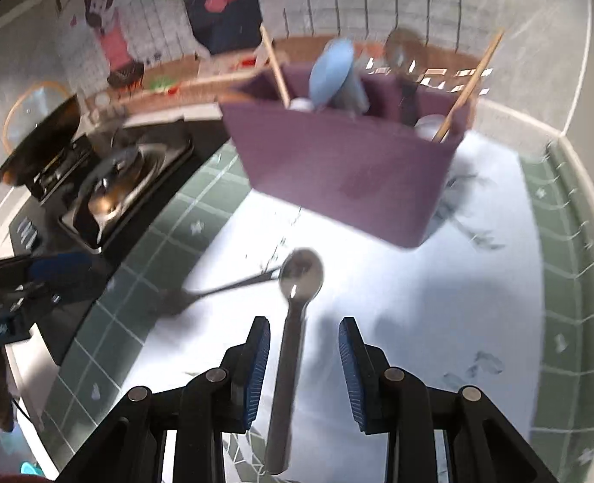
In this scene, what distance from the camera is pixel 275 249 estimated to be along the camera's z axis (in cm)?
21.9

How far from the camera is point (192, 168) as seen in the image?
0.313 metres

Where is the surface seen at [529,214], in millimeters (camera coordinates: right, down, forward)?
(247, -34, 201)

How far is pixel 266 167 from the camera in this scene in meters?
0.221

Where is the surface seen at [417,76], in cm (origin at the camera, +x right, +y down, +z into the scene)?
(8.7, -12.3, 15.4)

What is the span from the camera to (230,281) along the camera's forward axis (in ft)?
0.674

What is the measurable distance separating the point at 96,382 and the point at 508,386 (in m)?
0.327

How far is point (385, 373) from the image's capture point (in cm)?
7.5

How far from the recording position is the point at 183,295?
0.203 metres

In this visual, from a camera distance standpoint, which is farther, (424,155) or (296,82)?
(296,82)

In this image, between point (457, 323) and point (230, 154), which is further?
point (230, 154)

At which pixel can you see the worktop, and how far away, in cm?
[456, 309], 16.2 cm

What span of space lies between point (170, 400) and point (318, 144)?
0.532 feet

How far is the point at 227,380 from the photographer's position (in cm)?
7.4

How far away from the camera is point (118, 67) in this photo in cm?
47.8

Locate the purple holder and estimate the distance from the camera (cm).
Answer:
(340, 171), 17.6 cm

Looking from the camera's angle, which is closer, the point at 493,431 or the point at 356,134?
the point at 493,431

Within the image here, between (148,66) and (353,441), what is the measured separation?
73.9 centimetres

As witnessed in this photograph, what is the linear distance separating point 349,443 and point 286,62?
474 mm
